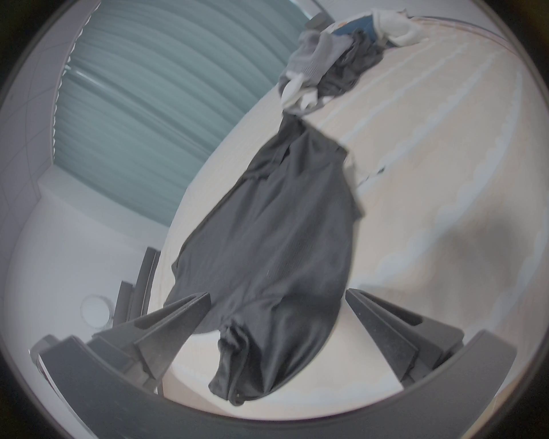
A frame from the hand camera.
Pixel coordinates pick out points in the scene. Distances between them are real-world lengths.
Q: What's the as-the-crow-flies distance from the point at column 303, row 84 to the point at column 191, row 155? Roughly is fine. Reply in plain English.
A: Straight line: 169 cm.
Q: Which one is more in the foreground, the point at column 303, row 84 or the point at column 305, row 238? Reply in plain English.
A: The point at column 305, row 238 is closer to the camera.
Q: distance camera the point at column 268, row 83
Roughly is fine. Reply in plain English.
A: Looks like 107 cm.
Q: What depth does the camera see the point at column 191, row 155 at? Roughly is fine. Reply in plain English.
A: About 149 cm from the camera.
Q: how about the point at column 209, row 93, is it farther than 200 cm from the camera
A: Nope.
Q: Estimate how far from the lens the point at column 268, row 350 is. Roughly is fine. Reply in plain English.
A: Estimated at 11 cm.
